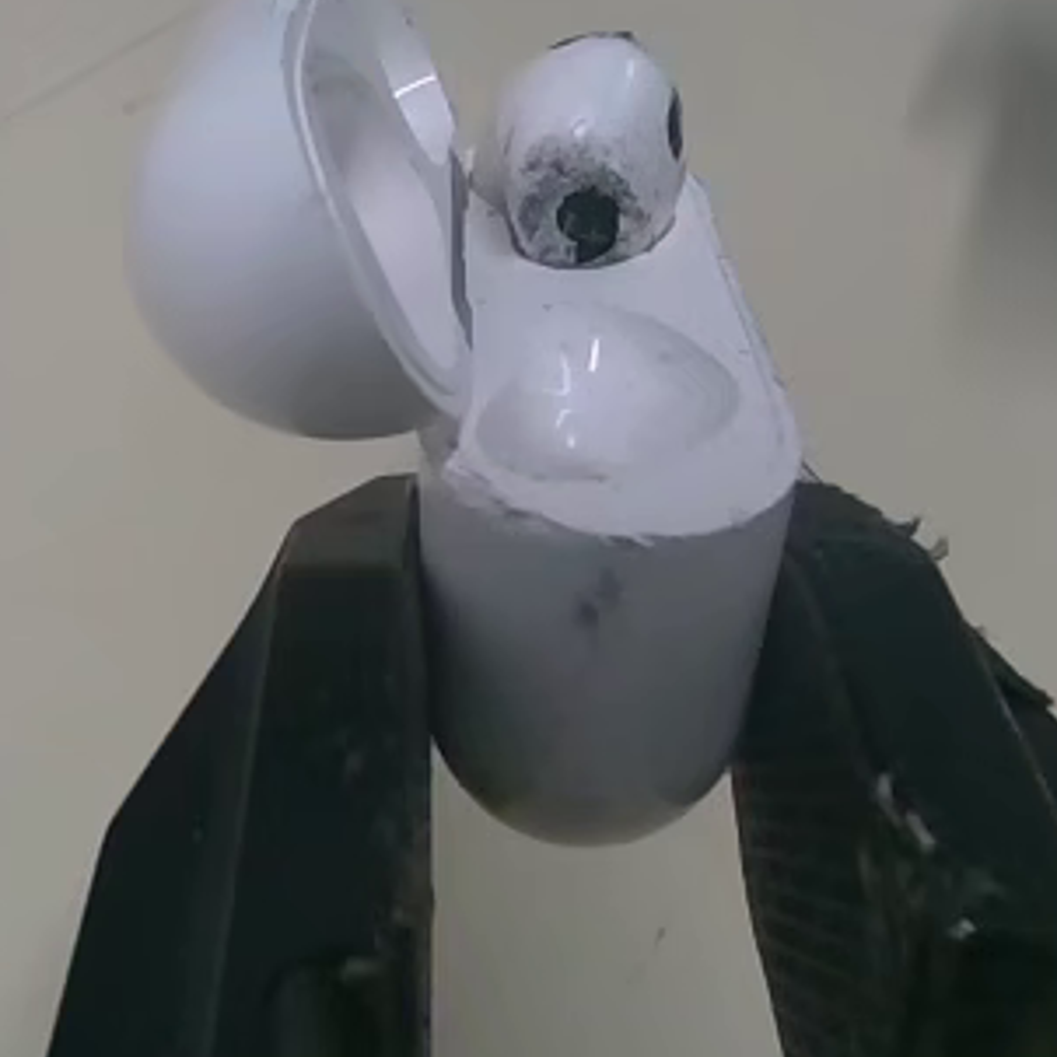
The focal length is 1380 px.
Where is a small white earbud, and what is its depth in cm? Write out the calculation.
Location: (593, 113)
Edge pixels: (498, 152), (680, 152)
Apparent span = 680 - 498 = 182 px
True span ≈ 1.1 cm
Depth = focal length * true span / apparent span = 1380 * 1.1 / 182 = 8.3 cm
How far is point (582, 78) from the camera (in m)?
0.082
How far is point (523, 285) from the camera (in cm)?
7.9
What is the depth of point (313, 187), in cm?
6.9
